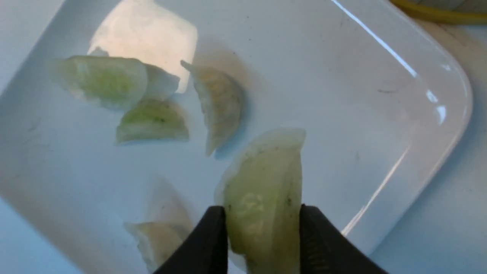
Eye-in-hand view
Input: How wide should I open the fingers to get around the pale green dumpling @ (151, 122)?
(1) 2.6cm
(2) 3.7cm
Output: 1
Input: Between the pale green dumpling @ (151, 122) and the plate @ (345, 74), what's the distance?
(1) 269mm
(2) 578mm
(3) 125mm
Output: 3
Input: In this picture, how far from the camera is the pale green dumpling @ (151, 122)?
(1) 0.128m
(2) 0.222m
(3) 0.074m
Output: 2
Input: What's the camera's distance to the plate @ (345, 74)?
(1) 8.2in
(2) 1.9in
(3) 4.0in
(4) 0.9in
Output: 1
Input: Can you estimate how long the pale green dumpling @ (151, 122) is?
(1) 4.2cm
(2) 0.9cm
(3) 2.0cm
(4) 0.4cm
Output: 1
